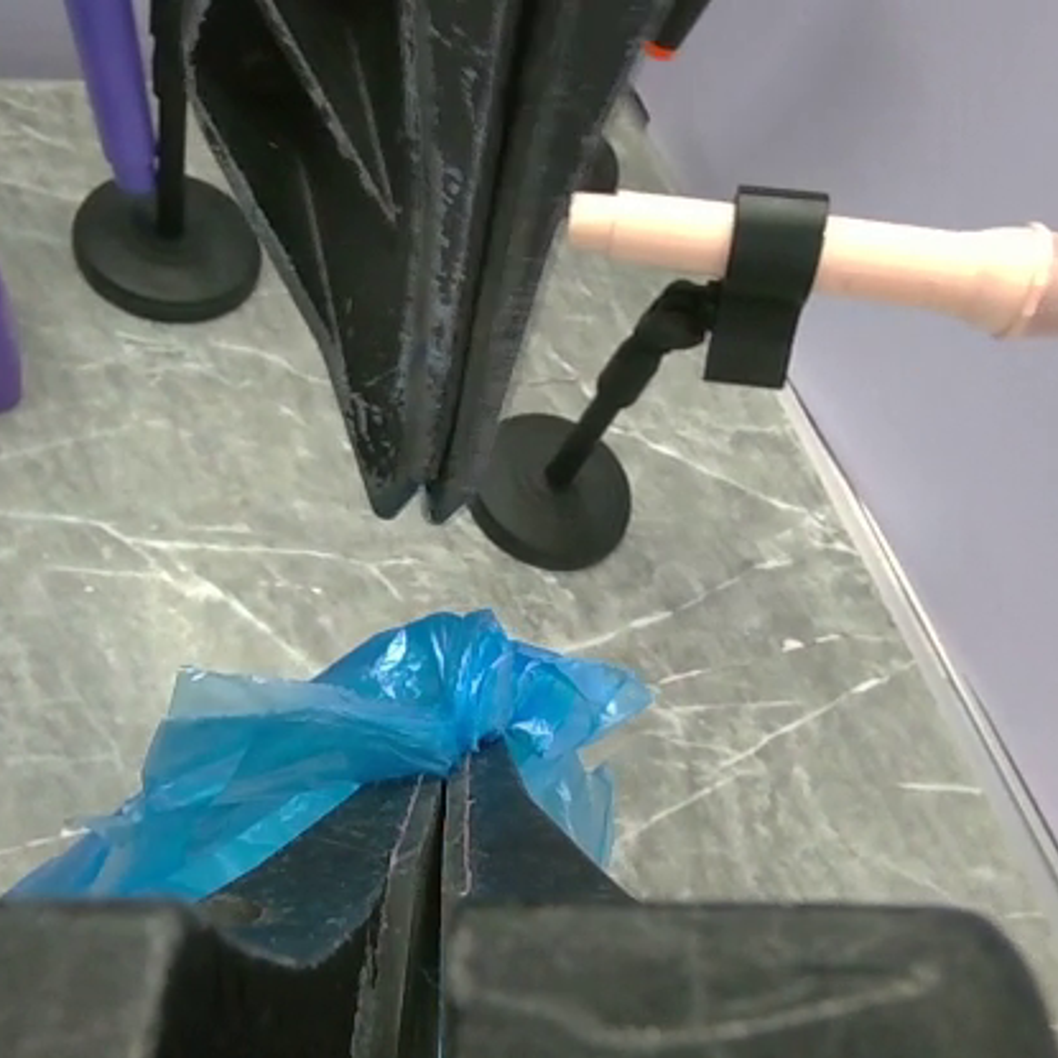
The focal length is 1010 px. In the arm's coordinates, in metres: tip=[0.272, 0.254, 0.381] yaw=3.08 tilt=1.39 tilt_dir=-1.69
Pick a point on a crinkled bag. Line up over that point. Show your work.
Crinkled bag: at (411, 715)
Spot straight below the gripper: (237, 1016)
Gap right in the image ≈ -0.009 m (measured in the arm's xy plane; from this camera angle, the point appears right of the landing spot)
Gap up in the image ≈ -0.003 m
Image right, in the arm's axes = (cos(yaw), sin(yaw)) = (cos(3.08), sin(3.08)) = (-0.998, 0.062)
Image up, in the arm's axes = (-sin(yaw), cos(yaw)) = (-0.062, -0.998)
Move = gap right × image right + gap up × image up = -0.009 × (-0.998, 0.062) + (-0.003) × (-0.062, -0.998) = (0.009, 0.002) m
New position = tip + move = (0.272, 0.254) + (0.009, 0.002) = (0.281, 0.256) m
Length of the move = √(0.009² + 0.002²) = 0.009 m
Lined up before moving (within 0.02 m)? 0.009 < 0.02, so yes
